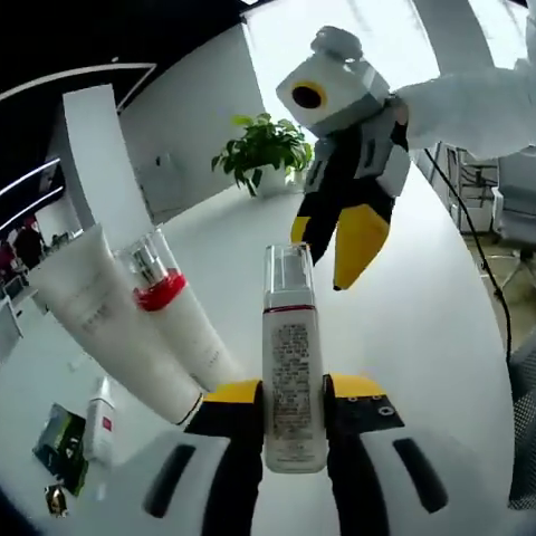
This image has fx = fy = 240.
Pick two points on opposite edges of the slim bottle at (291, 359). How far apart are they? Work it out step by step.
Physical span ≈ 2.7 cm
Edges: (262, 360), (322, 358)
Apparent span = √((322 - 262)² + (360 - 358)²) = 60 px
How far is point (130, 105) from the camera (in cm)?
230.6
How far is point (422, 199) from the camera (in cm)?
53.6
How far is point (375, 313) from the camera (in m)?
0.254
